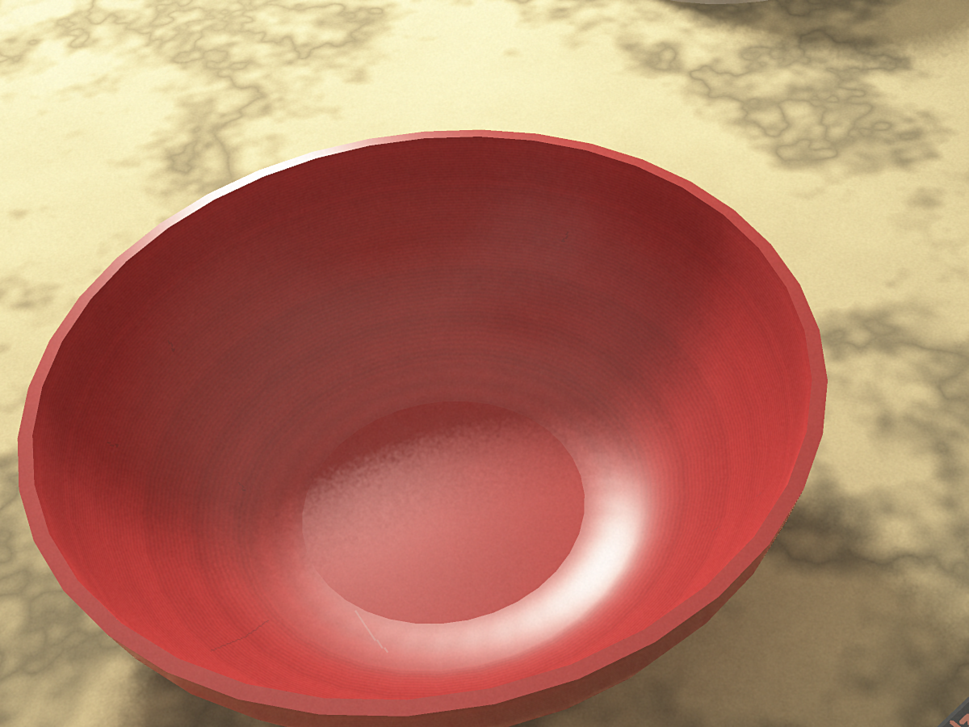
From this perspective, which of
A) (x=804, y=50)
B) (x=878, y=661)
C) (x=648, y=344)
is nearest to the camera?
(x=878, y=661)

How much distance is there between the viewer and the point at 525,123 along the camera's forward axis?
414 millimetres

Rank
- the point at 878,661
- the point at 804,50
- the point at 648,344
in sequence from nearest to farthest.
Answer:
the point at 878,661
the point at 648,344
the point at 804,50

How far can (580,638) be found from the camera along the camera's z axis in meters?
0.264

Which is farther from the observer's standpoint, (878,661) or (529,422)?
(529,422)

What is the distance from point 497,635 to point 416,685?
22 millimetres

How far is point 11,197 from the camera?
0.409 meters

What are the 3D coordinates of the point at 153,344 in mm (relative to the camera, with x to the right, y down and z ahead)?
(-78, -4, 305)

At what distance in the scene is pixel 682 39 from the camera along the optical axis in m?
0.441

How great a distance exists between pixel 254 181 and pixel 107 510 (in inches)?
3.54

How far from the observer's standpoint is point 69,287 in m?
0.375

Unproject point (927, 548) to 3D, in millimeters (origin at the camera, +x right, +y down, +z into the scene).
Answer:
(97, 41, 284)

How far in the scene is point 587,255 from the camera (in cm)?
32.3

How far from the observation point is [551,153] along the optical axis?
1.044ft

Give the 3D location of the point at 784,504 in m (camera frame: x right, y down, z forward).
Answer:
(0.054, 0.025, 0.232)

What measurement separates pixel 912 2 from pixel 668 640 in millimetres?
307

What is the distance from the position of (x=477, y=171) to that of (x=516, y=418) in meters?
0.064

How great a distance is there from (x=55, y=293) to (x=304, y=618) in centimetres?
14.8

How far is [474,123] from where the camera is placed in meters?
0.416

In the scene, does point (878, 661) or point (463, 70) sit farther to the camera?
point (463, 70)

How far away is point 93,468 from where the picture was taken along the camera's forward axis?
10.95 inches

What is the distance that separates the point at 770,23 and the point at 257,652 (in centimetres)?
29.1

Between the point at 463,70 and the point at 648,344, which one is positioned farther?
the point at 463,70
